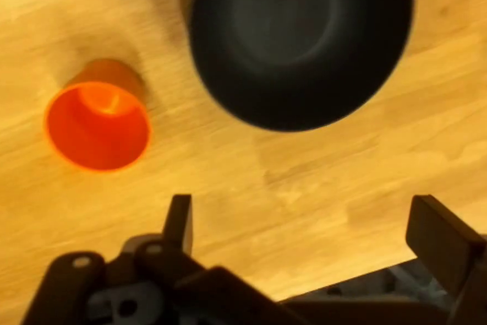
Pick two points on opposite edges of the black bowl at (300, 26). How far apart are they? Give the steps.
Physical size ≈ 16.4 cm
Edge pixels: (191, 48), (403, 48)
Size in the image = 403 − 191 = 212 px
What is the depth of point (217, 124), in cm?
40.3
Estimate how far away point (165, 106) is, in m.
0.39
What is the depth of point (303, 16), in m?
0.35
